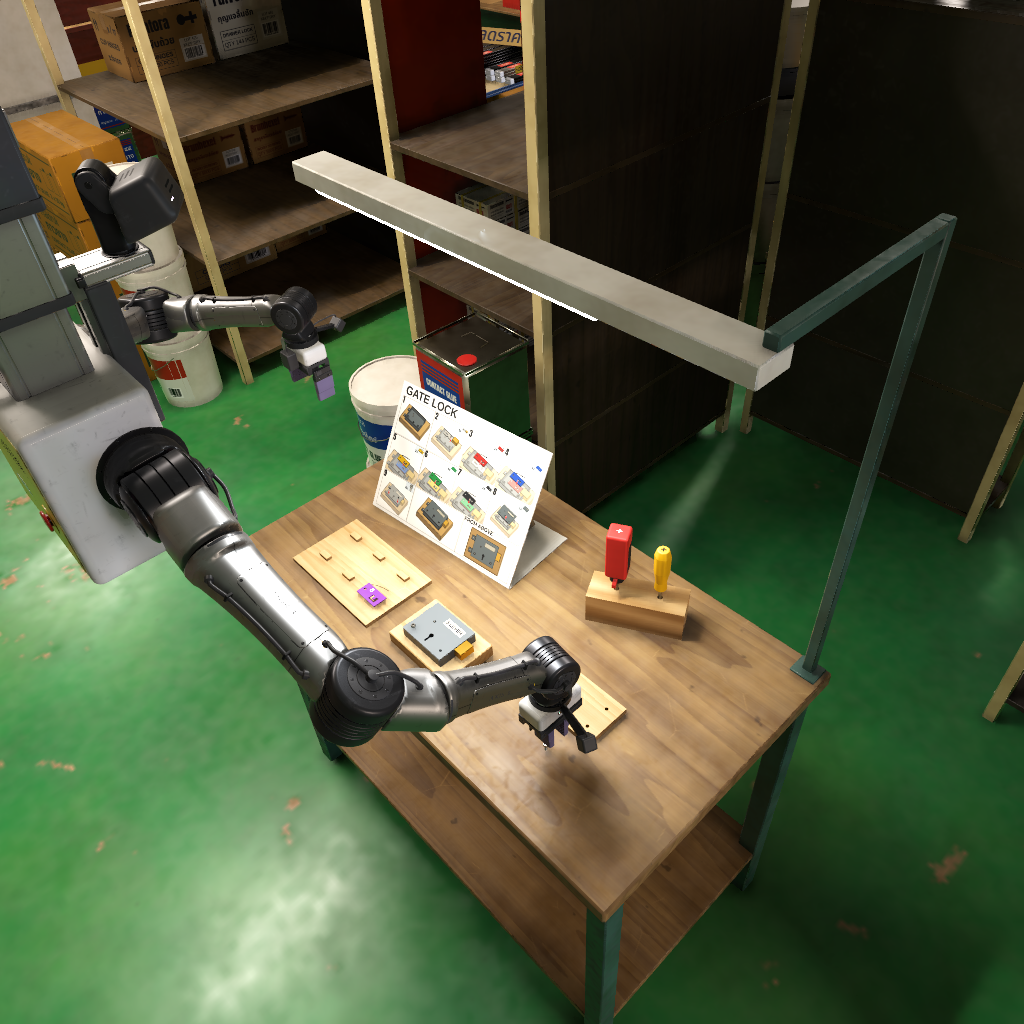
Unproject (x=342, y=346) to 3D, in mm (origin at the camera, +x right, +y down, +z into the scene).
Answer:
(-828, -808, 4133)

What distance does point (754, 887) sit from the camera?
2.121 metres

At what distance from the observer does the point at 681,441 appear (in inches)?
128.56

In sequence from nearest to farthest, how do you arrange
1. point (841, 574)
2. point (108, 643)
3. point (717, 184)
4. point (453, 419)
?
point (841, 574)
point (453, 419)
point (717, 184)
point (108, 643)

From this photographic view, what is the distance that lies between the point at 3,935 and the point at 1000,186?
10.714 ft

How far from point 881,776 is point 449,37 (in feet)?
8.005

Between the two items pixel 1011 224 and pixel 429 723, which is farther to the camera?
pixel 1011 224

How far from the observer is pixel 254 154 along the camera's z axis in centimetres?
430.8

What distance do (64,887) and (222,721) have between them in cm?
57.5

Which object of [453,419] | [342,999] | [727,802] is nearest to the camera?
[453,419]

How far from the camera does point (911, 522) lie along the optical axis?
3.040 m

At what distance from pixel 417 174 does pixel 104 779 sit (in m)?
2.034

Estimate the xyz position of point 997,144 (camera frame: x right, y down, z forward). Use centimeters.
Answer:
(129.8, -98.2, 226.3)

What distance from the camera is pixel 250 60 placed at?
12.944 ft

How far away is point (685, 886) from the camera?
6.345 feet

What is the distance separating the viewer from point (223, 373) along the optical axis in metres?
4.008

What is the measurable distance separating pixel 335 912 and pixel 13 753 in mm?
1149

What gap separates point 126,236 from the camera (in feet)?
3.701

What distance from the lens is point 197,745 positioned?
2.509 meters

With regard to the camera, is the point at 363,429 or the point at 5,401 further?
the point at 363,429

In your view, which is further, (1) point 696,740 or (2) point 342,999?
(2) point 342,999

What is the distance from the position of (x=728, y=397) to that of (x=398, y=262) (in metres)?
2.060

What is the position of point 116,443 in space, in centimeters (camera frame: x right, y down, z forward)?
(-53.8, -9.3, 115.2)
